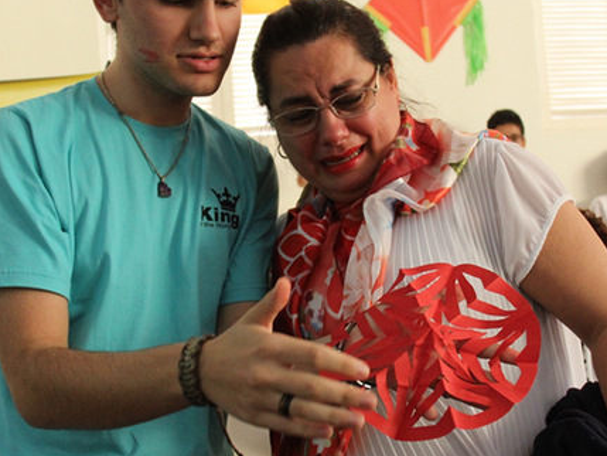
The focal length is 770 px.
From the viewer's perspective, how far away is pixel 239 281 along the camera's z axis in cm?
114

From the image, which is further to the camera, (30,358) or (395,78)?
(395,78)

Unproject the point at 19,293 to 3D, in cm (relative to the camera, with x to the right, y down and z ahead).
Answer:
(-33, 8, 91)

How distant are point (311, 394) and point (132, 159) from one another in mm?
545

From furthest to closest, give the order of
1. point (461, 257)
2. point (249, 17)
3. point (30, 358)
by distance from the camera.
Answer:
point (249, 17) > point (461, 257) > point (30, 358)

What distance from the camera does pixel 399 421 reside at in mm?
837

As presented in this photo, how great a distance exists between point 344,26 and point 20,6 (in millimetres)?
3662

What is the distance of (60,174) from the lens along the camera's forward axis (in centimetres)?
101

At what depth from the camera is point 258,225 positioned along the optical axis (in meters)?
1.21

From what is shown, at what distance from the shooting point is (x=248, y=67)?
4.91 metres

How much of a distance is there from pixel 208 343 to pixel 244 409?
0.09m

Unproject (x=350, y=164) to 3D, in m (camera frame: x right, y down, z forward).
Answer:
(0.07, -0.10, 1.17)

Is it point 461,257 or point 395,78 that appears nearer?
point 461,257

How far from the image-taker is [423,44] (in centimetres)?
477

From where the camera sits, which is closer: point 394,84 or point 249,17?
point 394,84

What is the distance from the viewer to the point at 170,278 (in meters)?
1.07

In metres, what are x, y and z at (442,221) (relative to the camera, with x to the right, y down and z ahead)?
(0.19, -0.01, 1.07)

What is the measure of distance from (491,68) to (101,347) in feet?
14.0

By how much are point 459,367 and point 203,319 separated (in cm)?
39

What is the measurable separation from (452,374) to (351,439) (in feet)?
0.92

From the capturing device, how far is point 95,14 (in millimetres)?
4409

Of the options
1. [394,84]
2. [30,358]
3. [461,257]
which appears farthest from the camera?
[394,84]

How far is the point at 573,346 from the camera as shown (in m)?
1.12
